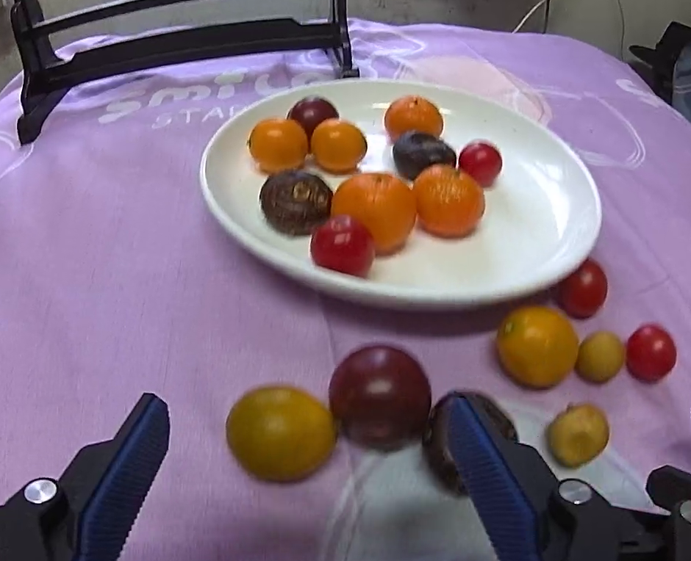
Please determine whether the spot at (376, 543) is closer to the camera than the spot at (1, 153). Yep
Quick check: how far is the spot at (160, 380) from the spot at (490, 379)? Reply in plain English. About 15.6 centimetres.
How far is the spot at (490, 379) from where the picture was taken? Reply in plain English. Its depth is about 20.4 centimetres.
